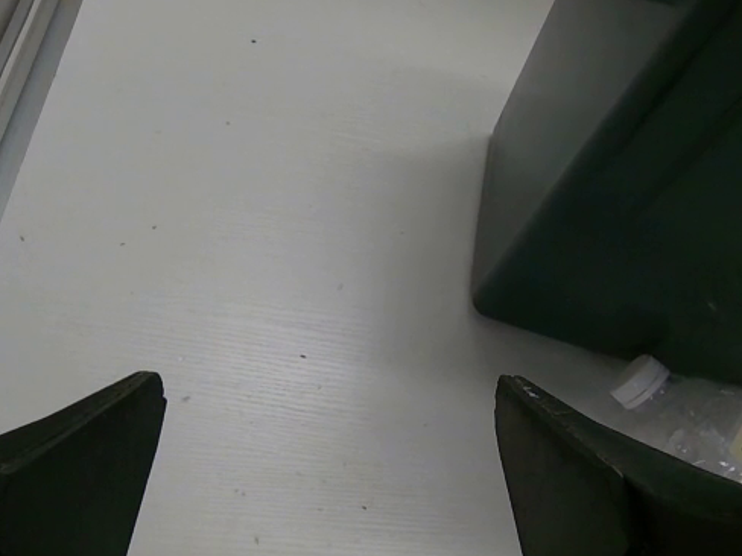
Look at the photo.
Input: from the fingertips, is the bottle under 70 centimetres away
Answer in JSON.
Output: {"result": true}
